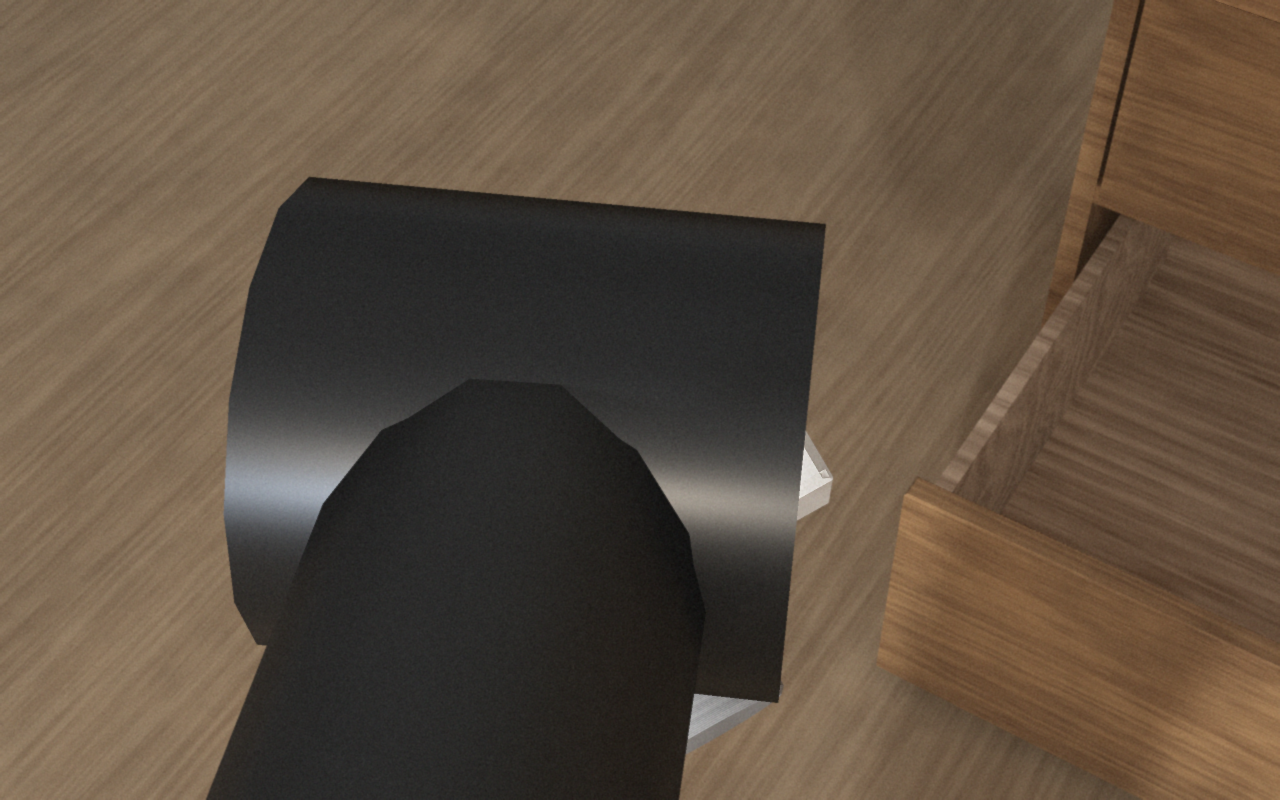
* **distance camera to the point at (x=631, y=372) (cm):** 34
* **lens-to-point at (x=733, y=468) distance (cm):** 34
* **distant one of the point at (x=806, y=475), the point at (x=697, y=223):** point at (x=806, y=475)
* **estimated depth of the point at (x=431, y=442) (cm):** 33
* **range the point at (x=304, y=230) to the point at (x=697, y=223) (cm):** 7
